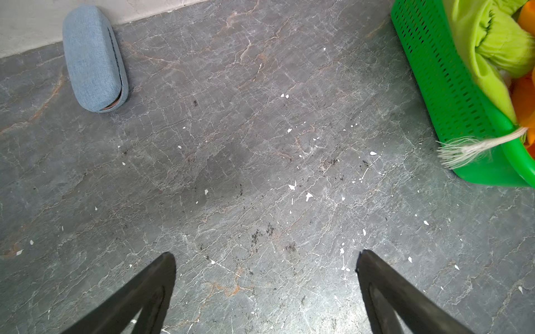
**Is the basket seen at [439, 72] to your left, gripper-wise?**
no

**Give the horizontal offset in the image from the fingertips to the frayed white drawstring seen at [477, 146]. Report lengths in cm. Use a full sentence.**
To be in line with the frayed white drawstring seen at [477, 146], the fingertips should slide 22.7 cm to the right.

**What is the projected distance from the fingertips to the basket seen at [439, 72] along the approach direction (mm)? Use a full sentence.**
Ignoring sideways offset, the basket seen at [439, 72] is ahead of the fingertips along the gripper's pointing direction by 204 mm.

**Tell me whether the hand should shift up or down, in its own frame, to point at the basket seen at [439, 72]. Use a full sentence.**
To aim directly at the basket seen at [439, 72], the end effector must shift, in its own frame, up.

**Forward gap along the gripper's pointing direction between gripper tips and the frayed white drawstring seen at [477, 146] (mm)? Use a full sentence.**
Along where the gripper points, the separation between its tips and the frayed white drawstring seen at [477, 146] is 120 mm.

